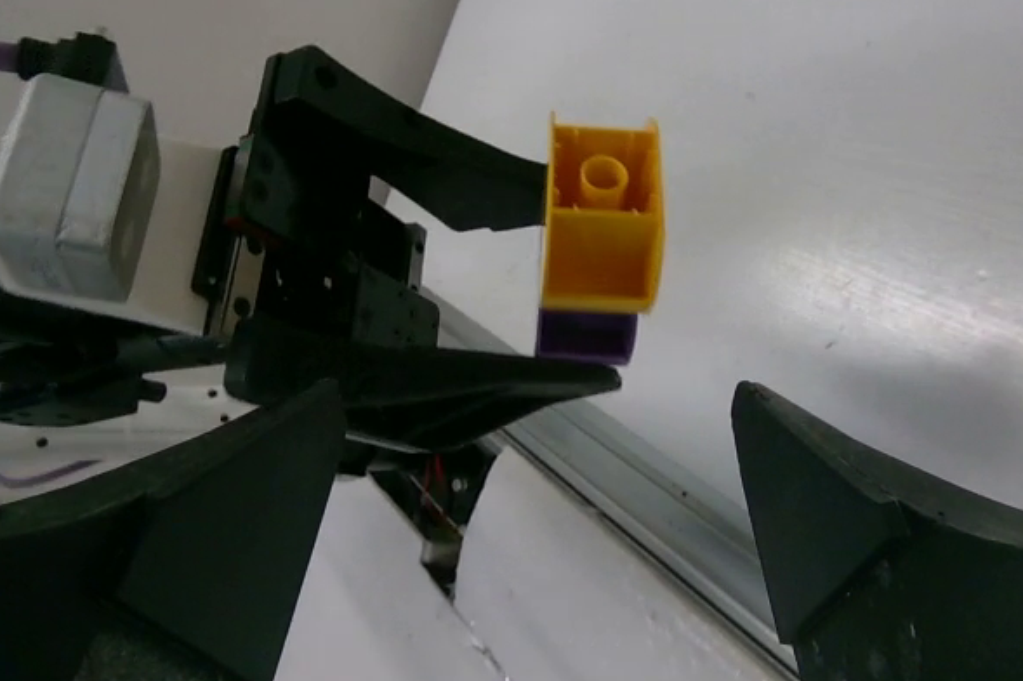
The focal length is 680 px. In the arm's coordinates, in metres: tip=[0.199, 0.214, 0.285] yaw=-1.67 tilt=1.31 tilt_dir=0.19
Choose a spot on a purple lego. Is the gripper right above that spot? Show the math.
Purple lego: pixel (575, 336)
Going straight down, the gripper lands at: (955, 472)
Gap right in the image ≈ -0.035 m
Gap up in the image ≈ 0.031 m
Image right, in the arm's axes = (cos(yaw), sin(yaw)) = (cos(-1.67), sin(-1.67)) = (-0.099, -0.995)
Image up, in the arm's axes = (-sin(yaw), cos(yaw)) = (0.995, -0.099)
Move = gap right × image right + gap up × image up = -0.035 × (-0.099, -0.995) + 0.031 × (0.995, -0.099) = (0.034, 0.032) m
New position = tip + move = (0.199, 0.214) + (0.034, 0.032) = (0.233, 0.246) m
Length of the move = √(0.034² + 0.032²) = 0.047 m
Lined up (within 0.02 m)? 0.047 ≥ 0.02, so no
